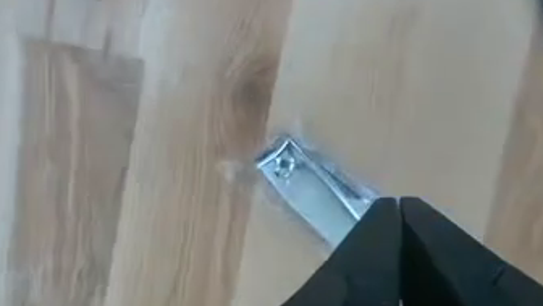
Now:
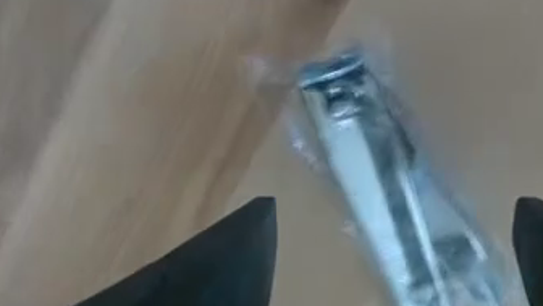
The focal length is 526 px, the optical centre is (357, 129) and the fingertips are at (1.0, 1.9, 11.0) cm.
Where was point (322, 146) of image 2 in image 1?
[284, 199]
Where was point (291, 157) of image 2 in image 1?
[270, 214]
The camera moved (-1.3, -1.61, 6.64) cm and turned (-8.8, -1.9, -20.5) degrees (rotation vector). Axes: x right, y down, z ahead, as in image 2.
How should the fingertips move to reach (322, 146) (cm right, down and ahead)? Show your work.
Match in image 1: (284, 199)
Lens distortion: small
Corrected for the turn = (284, 199) rotated by (8.8, 1.9, 20.5) degrees = (296, 93)
Shift in y = 93 − 146 = -53 px
Pixels from centre = 93 − 129 = -36 px
Depth = (focal length × move down − pixels from centre × move ahead) ÷ shift = (526 × (-1.61) − (-36) × 6.64) ÷ (-53) = (-846.86 − (-239.04)) ÷ (-53) = -607.82 ÷ (-53) = 11.5 cm
Right of the camera = (x − centre x) × depth ÷ focal length = (322 − 357) × 11.5 ÷ 526 = -0.8 cm
Down from the camera = (y − centre y) × depth ÷ focal length = (146 − 129) × 11.5 ÷ 526 = 0.4 cm
From the fingertips = (right, down, depth) − fingertips = (-0.8, 0.4, 11.5) − (1.0, 1.9, 11.0) = (-1.8, -1.5, 0.5) cm
Between the fingers? maybe
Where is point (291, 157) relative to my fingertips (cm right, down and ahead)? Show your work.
Match in image 1: (270, 214)
Lens distortion: small
Corrected for the turn = (270, 214) rotated by (8.8, 1.9, 20.5) degrees = (278, 102)
Shift in y = 102 − 157 = -55 px
Pixels from centre = 102 − 129 = -27 px
Depth = (focal length × move down − pixels from centre × move ahead) ÷ shift = (526 × (-1.61) − (-27) × 6.64) ÷ (-55) = (-846.86 − (-179.28)) ÷ (-55) = -667.58 ÷ (-55) = 12.1 cm
Right of the camera = (x − centre x) × depth ÷ focal length = (291 − 357) × 12.1 ÷ 526 = -1.5 cm
Down from the camera = (y − centre y) × depth ÷ focal length = (157 − 129) × 12.1 ÷ 526 = 0.6 cm
From the fingertips = (right, down, depth) − fingertips = (-1.5, 0.6, 12.1) − (1.0, 1.9, 11.0) = (-2.5, -1.3, 1.1) cm
Between the fingers? maybe
